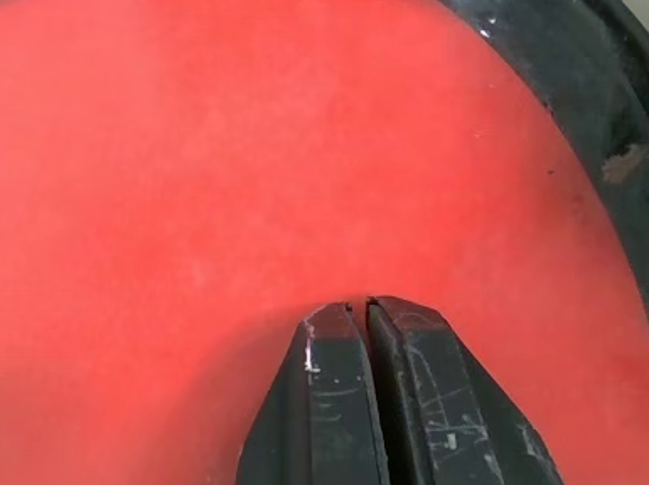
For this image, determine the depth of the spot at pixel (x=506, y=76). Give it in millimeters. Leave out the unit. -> 119
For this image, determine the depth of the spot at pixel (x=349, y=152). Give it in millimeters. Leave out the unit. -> 115
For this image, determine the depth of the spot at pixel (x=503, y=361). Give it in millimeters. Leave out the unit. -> 102
